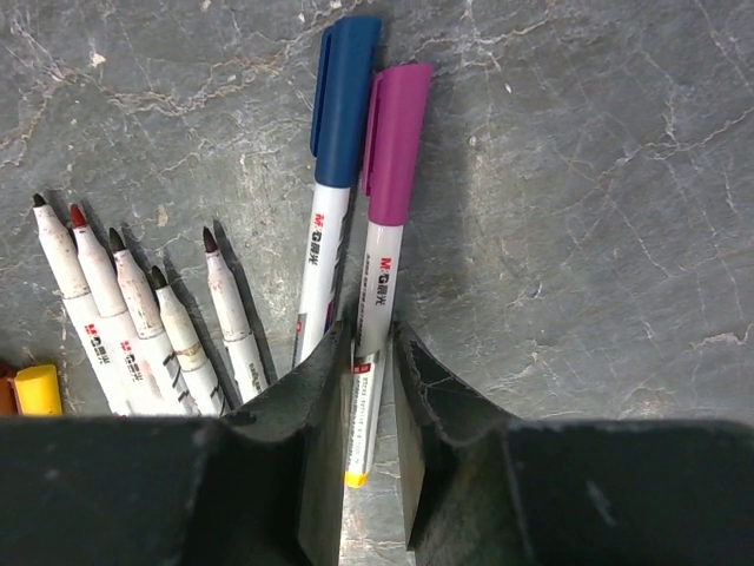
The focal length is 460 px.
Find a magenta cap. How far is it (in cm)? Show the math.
Location: (398, 87)
Edges: (377, 223), (404, 65)
Size in the image = sqrt((404 - 377)**2 + (223 - 65)**2) = 160 px
Real size ~ 4.0 cm
Depth = focal length * real size / size in the image = 460 * 4.0 / 160 = 11.5 cm
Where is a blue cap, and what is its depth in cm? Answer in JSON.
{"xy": [349, 40], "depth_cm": 11.0}
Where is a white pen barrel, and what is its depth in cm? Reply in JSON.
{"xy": [331, 201], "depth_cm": 12.7}
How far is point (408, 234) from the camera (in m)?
0.138
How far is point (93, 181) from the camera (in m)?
0.138
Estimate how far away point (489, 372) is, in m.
0.155
